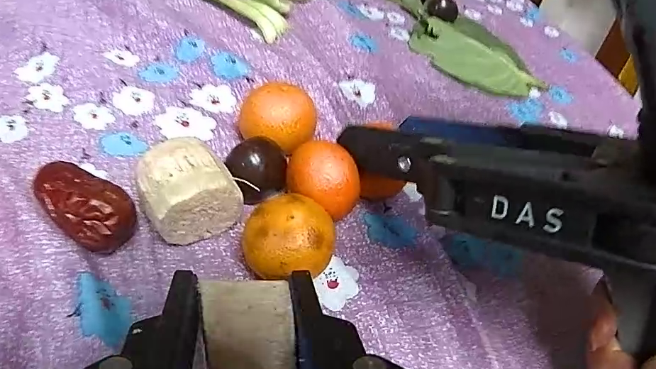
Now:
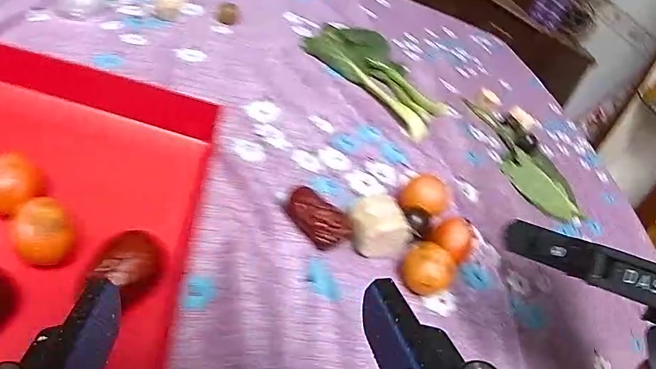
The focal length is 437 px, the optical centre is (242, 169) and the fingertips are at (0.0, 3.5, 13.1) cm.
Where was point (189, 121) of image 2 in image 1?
out of view
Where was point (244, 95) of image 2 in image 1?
[19, 55]
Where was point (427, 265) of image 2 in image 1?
[279, 232]
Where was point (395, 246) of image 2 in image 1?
[219, 216]
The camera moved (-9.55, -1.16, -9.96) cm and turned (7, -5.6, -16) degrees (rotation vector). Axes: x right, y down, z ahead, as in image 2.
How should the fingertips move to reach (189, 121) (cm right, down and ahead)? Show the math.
Match in image 1: out of view, so can't triangulate
Depth ≈ 28.7 cm
Right of the camera = (x − centre x) × depth / focal length = (189 − 242) × 28.7 / 437 = -3.5 cm
Down from the camera = (y − centre y) × depth / focal length = (121 − 169) × 28.7 / 437 = -3.2 cm
From the fingertips = (right, down, depth) − fingertips = (-3.5, -3.2, 28.7) − (0.0, 3.5, 13.1) = (-3.5, -6.7, 15.6) cm
Between the fingers? no
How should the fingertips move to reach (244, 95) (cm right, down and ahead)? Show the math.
Match in image 1: (19, 55)
Lens distortion: too large to triangulate
Depth ≈ 35.7 cm
Right of the camera = (x − centre x) × depth / focal length = (244 − 242) × 35.7 / 437 = 0.2 cm
Down from the camera = (y − centre y) × depth / focal length = (95 − 169) × 35.7 / 437 = -6.0 cm
From the fingertips = (right, down, depth) − fingertips = (0.2, -6.0, 35.7) − (0.0, 3.5, 13.1) = (0.2, -9.5, 22.6) cm
Between the fingers? no
